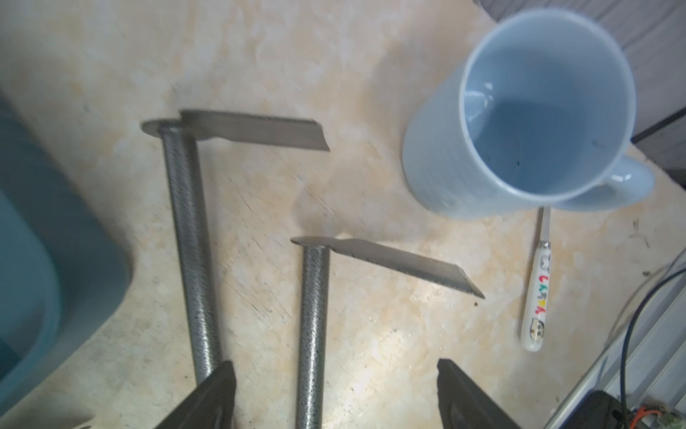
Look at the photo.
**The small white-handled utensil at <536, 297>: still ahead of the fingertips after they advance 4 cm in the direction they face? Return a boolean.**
true

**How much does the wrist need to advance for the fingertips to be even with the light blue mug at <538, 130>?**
11.8 cm

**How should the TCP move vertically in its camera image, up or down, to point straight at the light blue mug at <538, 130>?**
up

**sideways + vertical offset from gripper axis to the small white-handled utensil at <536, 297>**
right: 16.2 cm / down: 4.9 cm

